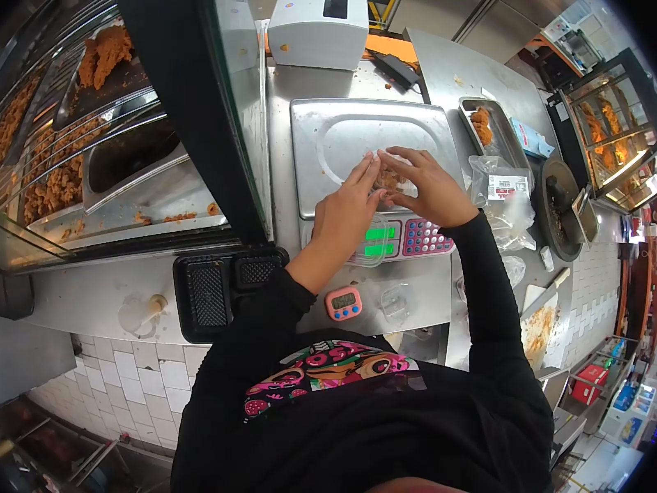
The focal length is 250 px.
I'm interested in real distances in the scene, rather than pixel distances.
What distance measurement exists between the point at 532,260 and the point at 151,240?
957mm

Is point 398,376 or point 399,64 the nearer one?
point 398,376

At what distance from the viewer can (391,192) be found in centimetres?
37.4

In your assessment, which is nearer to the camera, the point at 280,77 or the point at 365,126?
the point at 365,126

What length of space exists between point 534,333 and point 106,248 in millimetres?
1117

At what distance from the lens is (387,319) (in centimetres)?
51.4

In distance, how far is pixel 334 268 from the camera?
0.319 m

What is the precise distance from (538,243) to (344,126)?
2.260 feet

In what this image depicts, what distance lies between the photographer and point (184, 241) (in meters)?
0.332

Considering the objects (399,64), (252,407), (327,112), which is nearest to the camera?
(252,407)

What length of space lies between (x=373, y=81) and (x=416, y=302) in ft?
1.802

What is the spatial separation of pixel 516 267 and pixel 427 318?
0.275 meters

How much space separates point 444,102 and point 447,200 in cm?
47.6

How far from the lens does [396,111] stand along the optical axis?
0.434m

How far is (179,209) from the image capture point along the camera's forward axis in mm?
348

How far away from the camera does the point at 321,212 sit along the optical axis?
0.339 metres

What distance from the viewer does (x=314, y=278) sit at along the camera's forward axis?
1.020 feet

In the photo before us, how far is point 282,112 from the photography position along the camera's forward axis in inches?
20.19

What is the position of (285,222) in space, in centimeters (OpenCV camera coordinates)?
(-10.3, -5.9, 60.1)

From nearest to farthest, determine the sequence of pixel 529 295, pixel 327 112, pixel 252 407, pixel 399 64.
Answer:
1. pixel 252 407
2. pixel 327 112
3. pixel 399 64
4. pixel 529 295

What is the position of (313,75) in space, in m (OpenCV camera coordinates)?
(-0.030, -0.437, 0.540)

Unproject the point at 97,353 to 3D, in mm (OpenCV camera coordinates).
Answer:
(-1450, 672, 976)

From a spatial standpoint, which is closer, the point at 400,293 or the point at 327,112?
the point at 327,112
